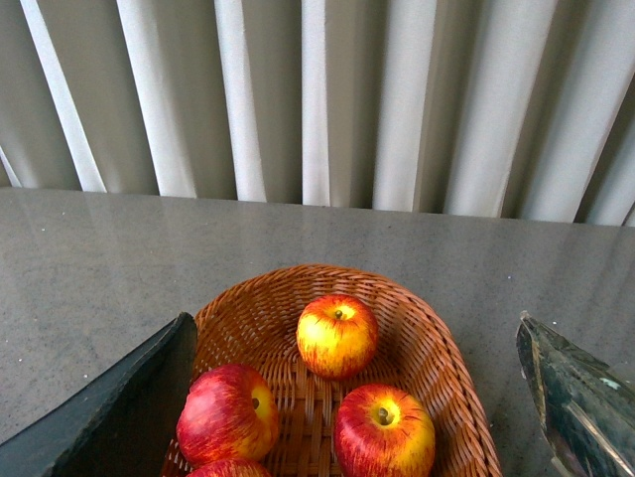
> How far ahead, along the approach direction, is the wicker basket @ (x=248, y=325) from the gripper fingers?
A. 23 centimeters
B. 32 centimeters
A
> My fingers vs the wicker basket @ (x=248, y=325): how far apart, left to right?
A. 8 centimeters right
B. 8 centimeters left
B
